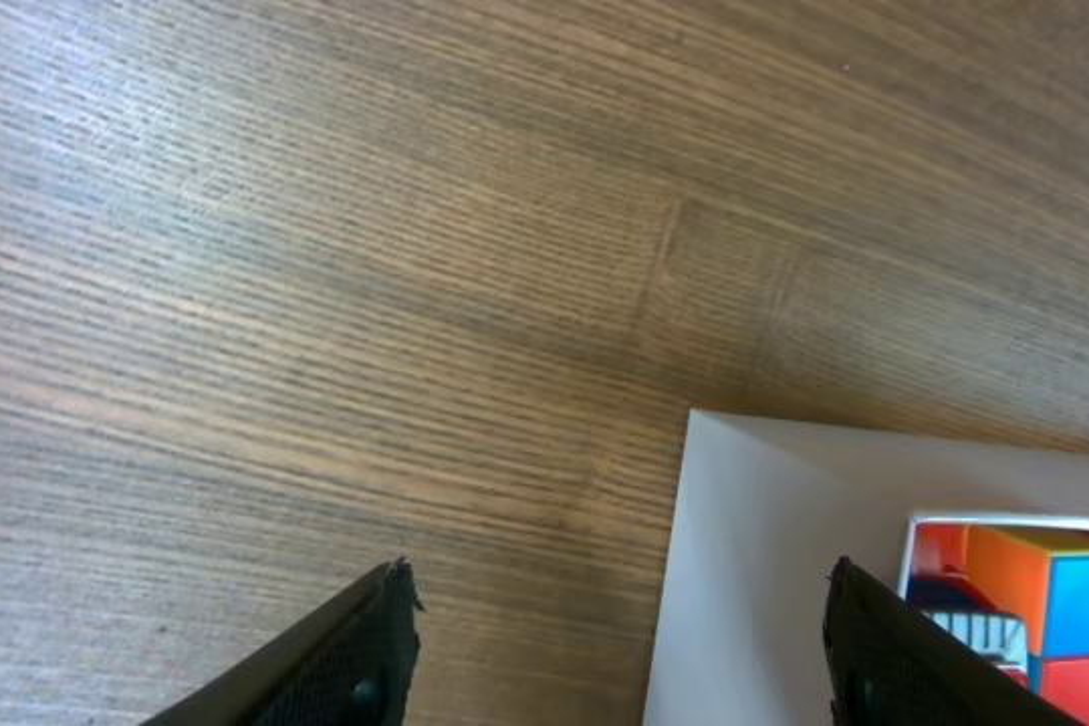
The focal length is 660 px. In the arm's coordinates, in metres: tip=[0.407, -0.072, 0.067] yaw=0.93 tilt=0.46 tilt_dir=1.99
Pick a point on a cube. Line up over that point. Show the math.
Cube: at (1051, 573)
Spot straight below the gripper: (549, 473)
Error right in the picture ≈ 0.108 m
Error up in the picture ≈ -0.016 m
Picture right, in the arm's axes = (cos(yaw), sin(yaw)) = (cos(0.93), sin(0.93)) = (0.598, 0.802)
Picture up, in the arm's axes = (-sin(yaw), cos(yaw)) = (-0.802, 0.598)
Move = error right · picture right + error up · picture up = 0.108 · (0.598, 0.802) + (-0.016) · (-0.802, 0.598) = (0.077, 0.077) m
New position = tip + move = (0.407, -0.072) + (0.077, 0.077) = (0.484, 0.005) m
Distance to move = √(0.077² + 0.077²) = 0.109 m
Lined up before moving (within 0.02 m)? 0.109 ≥ 0.02, so no
